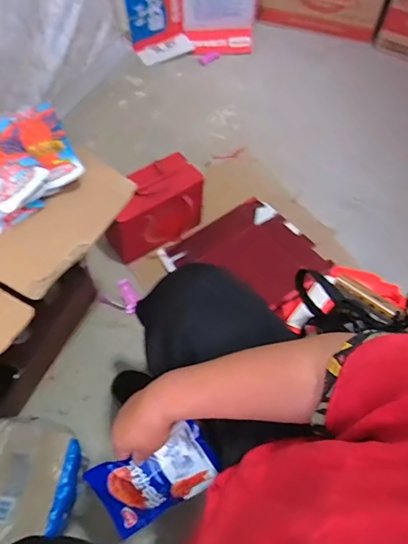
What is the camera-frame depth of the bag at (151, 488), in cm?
61.6
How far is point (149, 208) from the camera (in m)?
1.08
